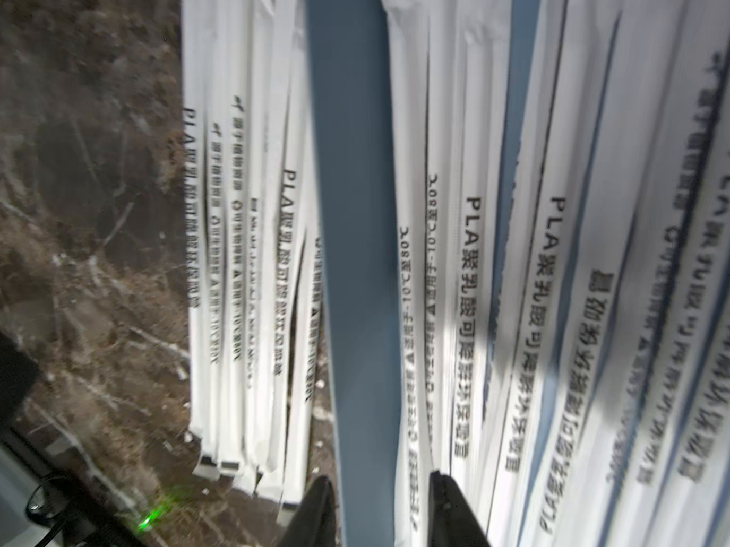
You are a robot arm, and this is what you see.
So which is further, the storage box at (353, 233) or the surface at (319, 406)? Answer in JSON.
Answer:
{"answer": "surface at (319, 406)"}
Find the distance between the surface at (473, 0) and the camera. Use centimetres. Answer in JSON.
Answer:
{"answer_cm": 10}
The surface at (538, 65) — depth in centimetres? Answer in JSON.
Answer:
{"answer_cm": 10}
The surface at (519, 159) — depth in centimetres? Answer in JSON.
Answer:
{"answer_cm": 10}
Between the surface at (211, 183) and the surface at (79, 89), what's closest to the camera? Answer in JSON.
Answer:
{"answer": "surface at (211, 183)"}
Find the distance between the surface at (598, 459) and the camera. Use centimetres. Answer in JSON.
Answer:
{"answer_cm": 11}
